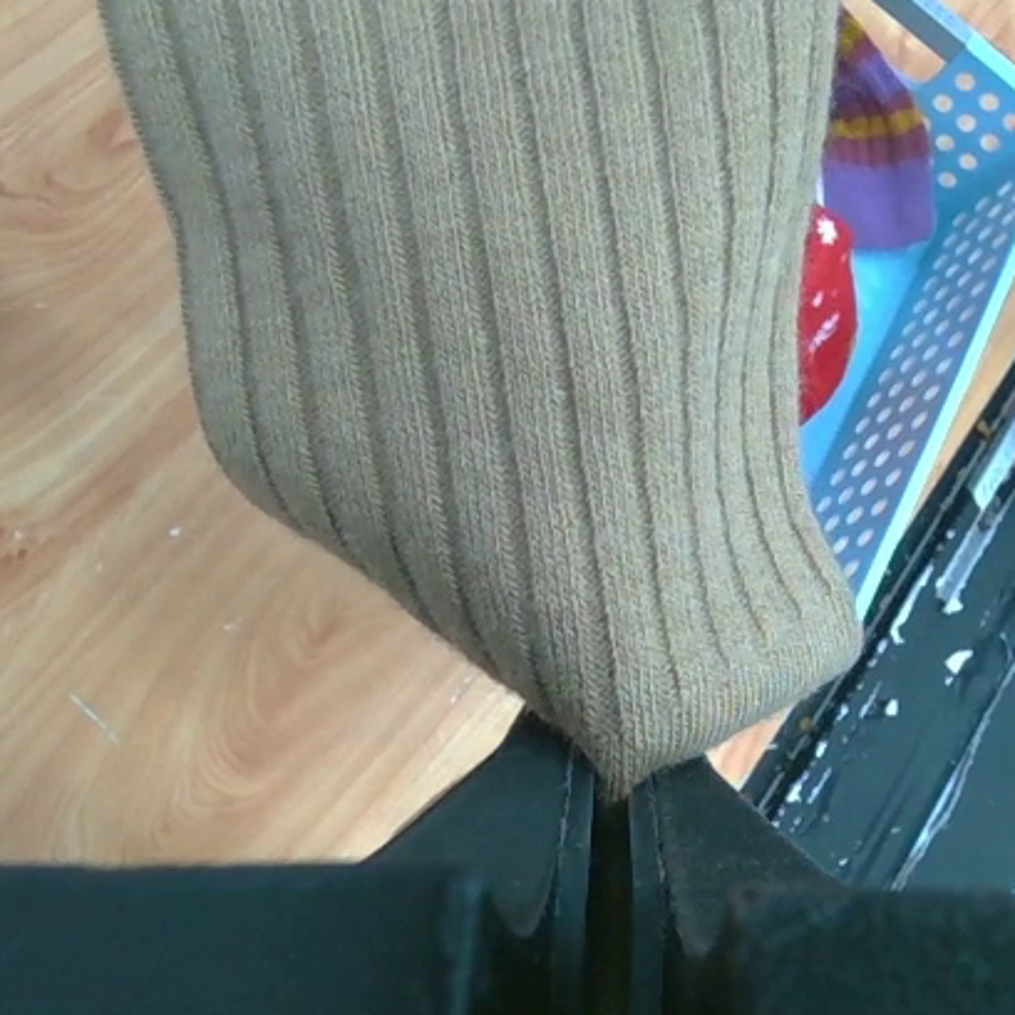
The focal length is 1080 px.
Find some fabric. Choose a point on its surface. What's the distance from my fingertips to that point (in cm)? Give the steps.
Where the fingertips would meet: pixel (609, 691), depth ≈ 14.9 cm
Fabric: pixel (877, 150), depth ≈ 50.6 cm
Forward = object depth − fingertip depth = 50.6 − 14.9 = 35.7 cm
Right of the fingertips ≈ 12.5 cm
Down from the fingertips ≈ -21.1 cm
Total distance = √(forward² + right² + down²) = √(35.7² + 12.5² + (-21.1)²) = 43.3 cm
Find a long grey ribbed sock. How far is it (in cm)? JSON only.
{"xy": [482, 142], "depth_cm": 7.9}
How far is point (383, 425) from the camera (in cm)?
8.9
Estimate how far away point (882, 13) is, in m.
0.509
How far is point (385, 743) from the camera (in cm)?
40.1
